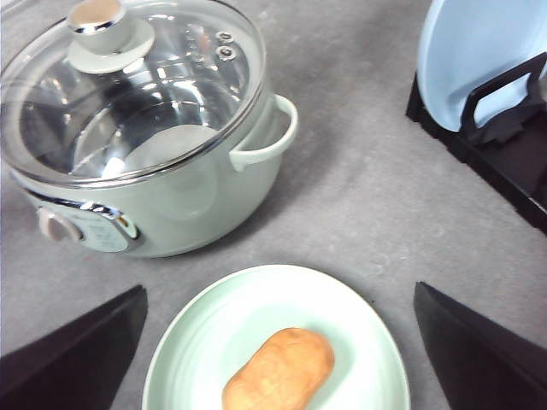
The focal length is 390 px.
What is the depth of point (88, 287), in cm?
38.1
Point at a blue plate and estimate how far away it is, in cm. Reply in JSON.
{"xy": [479, 43], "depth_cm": 39.3}
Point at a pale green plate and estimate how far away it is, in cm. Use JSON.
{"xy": [214, 325], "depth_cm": 33.8}
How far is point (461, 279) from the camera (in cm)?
35.2
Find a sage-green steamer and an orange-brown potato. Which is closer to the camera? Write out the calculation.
Sage-green steamer: pixel (197, 201), depth ≈ 31.4 cm
Orange-brown potato: pixel (278, 371), depth ≈ 27.0 cm
Compare the depths: 27.0 < 31.4
Closer: orange-brown potato
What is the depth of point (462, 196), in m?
0.398
